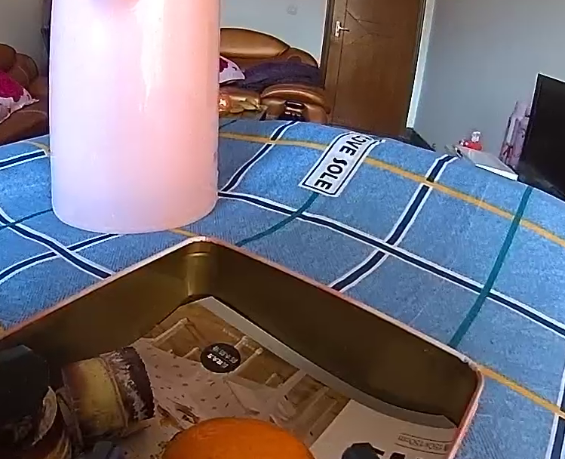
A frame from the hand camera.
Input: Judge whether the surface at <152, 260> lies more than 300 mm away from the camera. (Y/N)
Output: N
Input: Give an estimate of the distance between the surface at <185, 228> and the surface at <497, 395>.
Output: 240 mm
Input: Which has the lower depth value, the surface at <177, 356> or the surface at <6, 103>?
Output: the surface at <177, 356>
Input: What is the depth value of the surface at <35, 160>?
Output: 385 mm
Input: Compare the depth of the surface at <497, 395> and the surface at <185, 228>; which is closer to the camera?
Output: the surface at <497, 395>
